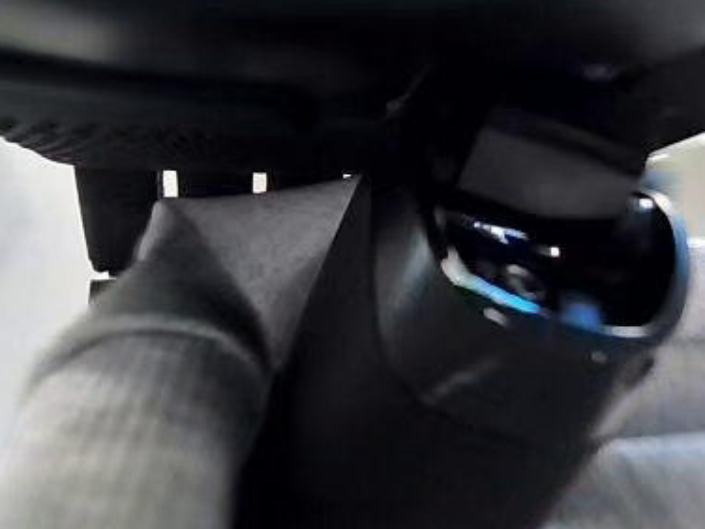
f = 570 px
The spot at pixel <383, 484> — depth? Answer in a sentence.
In camera coordinates, the spot at pixel <383, 484> has a depth of 7.6 cm.
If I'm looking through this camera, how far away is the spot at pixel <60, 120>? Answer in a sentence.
The spot at pixel <60, 120> is at a depth of 6.5 cm.
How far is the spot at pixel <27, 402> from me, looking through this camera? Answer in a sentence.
The distance from the camera to the spot at pixel <27, 402> is 7.7 cm.
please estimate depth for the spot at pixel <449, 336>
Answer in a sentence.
The camera sees the spot at pixel <449, 336> at a depth of 6.5 cm.
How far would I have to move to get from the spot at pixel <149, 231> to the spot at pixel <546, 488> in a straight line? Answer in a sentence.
The direct distance between the spot at pixel <149, 231> and the spot at pixel <546, 488> works out to 7.2 cm.
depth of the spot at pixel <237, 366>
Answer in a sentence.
The distance from the camera to the spot at pixel <237, 366> is 8.3 cm.
